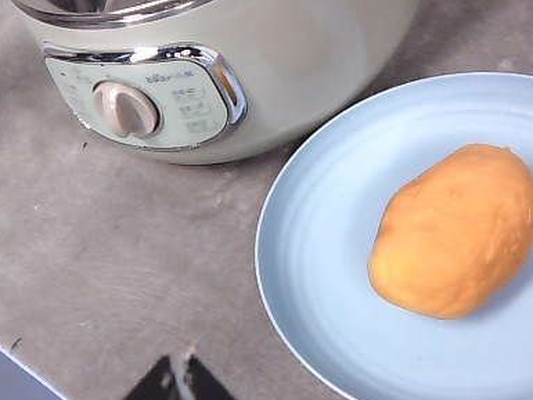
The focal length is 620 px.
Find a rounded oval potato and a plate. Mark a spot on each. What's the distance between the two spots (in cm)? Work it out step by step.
Rounded oval potato: pixel (458, 229), depth ≈ 27.3 cm
Plate: pixel (522, 364), depth ≈ 28.7 cm
Gap across the image ≈ 7.1 cm
Depth gap = 28.7 − 27.3 = 1.4 cm
Straight-line distance = √(gap across the image² + depth gap²) = √(7.1² + 1.4²) = 7.2 cm
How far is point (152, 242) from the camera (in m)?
0.405
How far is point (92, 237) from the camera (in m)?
0.426
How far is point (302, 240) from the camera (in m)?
0.357
